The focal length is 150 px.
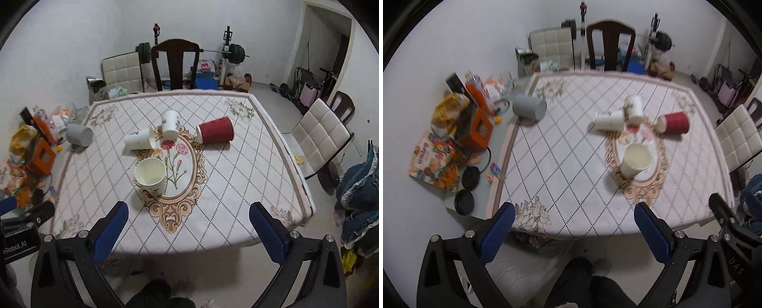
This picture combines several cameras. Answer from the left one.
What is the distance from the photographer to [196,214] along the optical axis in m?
0.367

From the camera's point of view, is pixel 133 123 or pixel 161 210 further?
pixel 133 123

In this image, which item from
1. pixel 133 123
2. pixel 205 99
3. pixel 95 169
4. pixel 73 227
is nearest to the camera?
pixel 73 227

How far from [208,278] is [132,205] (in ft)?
2.786

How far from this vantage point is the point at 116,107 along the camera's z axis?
642 millimetres

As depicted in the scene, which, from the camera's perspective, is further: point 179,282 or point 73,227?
point 179,282

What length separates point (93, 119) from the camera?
592 millimetres

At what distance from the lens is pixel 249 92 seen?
2314 mm

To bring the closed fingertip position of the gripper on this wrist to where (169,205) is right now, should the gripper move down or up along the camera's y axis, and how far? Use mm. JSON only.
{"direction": "down", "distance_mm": 82}

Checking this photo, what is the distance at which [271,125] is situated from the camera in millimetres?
582

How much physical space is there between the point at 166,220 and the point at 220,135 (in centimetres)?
30.2

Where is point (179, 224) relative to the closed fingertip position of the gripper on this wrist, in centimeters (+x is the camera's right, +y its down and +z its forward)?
(-2.4, 12.6, 22.1)

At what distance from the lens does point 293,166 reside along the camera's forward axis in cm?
46.0

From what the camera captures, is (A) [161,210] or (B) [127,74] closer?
(A) [161,210]

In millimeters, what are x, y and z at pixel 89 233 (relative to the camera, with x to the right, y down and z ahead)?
(-62, 45, 67)

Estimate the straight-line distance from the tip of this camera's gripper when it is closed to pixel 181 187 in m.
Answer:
0.285

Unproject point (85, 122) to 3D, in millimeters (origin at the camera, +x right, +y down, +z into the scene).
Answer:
(-511, -192, 577)

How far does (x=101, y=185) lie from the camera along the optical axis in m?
0.394

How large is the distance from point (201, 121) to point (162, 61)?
206.5cm

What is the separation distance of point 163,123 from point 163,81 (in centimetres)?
205.5

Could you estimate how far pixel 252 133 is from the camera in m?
0.548

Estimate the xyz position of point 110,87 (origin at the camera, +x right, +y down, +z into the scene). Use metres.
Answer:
(-0.826, -0.772, 1.244)

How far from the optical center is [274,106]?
2089 mm

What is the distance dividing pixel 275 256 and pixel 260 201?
369 millimetres

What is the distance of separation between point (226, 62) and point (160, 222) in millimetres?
2393

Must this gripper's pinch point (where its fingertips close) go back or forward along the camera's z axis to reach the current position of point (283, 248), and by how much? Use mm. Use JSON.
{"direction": "back", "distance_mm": 71}

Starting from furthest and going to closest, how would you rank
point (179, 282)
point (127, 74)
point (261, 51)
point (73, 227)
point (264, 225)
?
point (261, 51)
point (127, 74)
point (179, 282)
point (73, 227)
point (264, 225)
